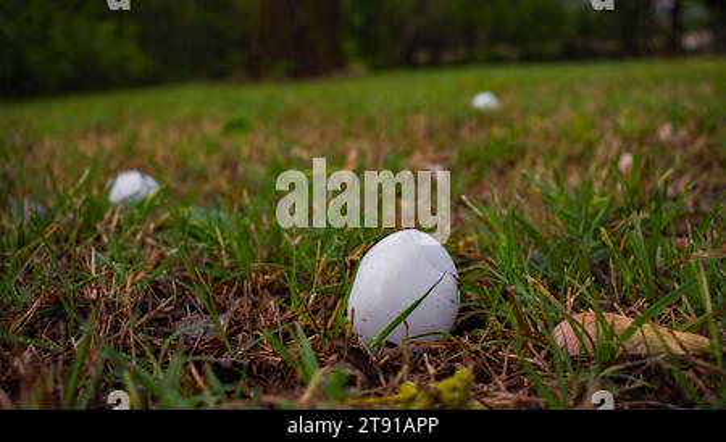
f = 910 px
Depth comparison between the point at <357, 358> and the point at <260, 237>: which is farther? Answer in a sentence. Of the point at <357, 358> and the point at <260, 237>, the more remote from the camera is the point at <260, 237>.
The dry leaf at <633, 344> and the point at <357, 358>: distance (millimeters)? A rough figure will do. Answer in a sentence. The distance separating the dry leaf at <633, 344> and the point at <357, 358> is roughly 120 mm.
300 mm: is the dry leaf at <633, 344> farther than that from the camera? Yes or no? Yes.
Give the 3D distance separating the point at <636, 284> and the point at <260, 237>. Measure in millimeters. A rough figure will do. Answer in a sentence. The distance of the point at <636, 284> from the point at <260, 237> is about 213 mm.
